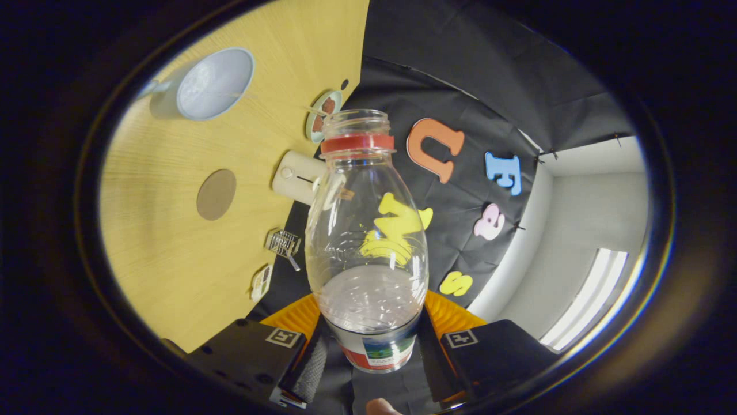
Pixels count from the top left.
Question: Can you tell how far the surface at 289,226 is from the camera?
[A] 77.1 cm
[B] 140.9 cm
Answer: A

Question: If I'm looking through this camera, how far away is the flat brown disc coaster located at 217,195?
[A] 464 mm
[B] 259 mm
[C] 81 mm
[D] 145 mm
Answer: B

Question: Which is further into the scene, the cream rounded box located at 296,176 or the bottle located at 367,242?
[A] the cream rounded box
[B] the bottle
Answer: A

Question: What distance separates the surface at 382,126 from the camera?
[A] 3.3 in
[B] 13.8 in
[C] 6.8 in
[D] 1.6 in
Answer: A

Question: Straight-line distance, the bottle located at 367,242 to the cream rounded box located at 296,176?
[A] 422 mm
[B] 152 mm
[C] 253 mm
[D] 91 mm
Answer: A

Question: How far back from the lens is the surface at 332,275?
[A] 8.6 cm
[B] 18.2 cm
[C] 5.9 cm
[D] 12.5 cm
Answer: A

